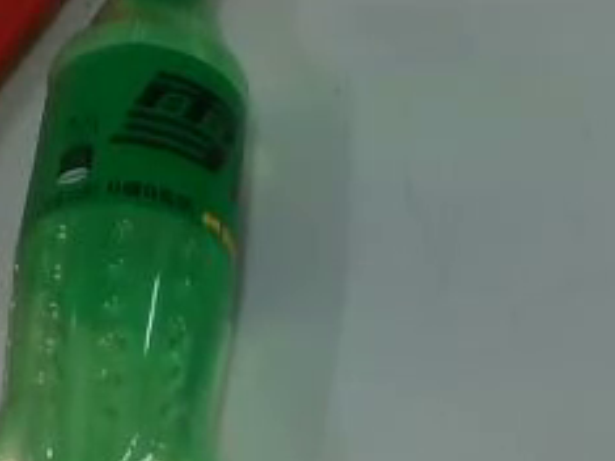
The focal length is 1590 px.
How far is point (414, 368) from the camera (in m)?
0.46
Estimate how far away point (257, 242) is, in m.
0.49
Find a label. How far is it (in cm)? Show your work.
Pixel: (140, 119)
Endpoints: (44, 130), (238, 157)
Apparent span = √((238 - 44)² + (157 - 130)²) = 196 px
Actual span ≈ 5.6 cm
Distance = focal length · actual span / apparent span = 1590 · 5.6 / 196 = 45.4 cm
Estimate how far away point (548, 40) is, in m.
0.55
